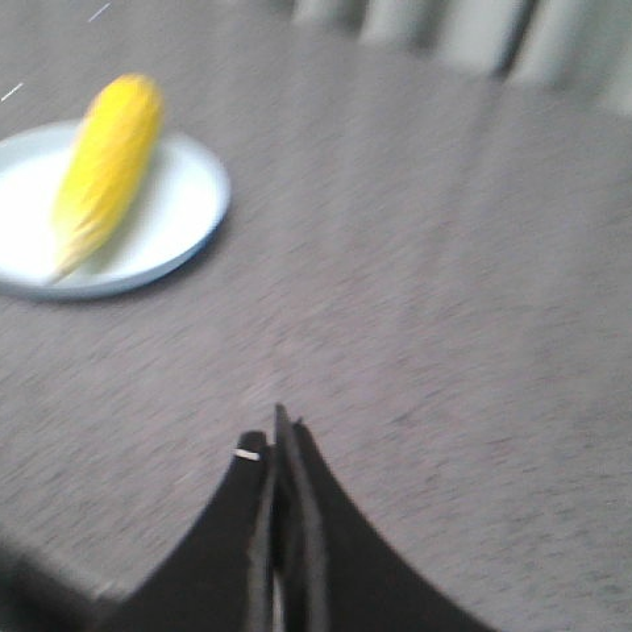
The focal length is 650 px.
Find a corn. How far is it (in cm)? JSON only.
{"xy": [108, 167], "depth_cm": 42.5}
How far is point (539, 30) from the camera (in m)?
0.67
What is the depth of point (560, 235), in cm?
49.8
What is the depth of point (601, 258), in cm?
47.9
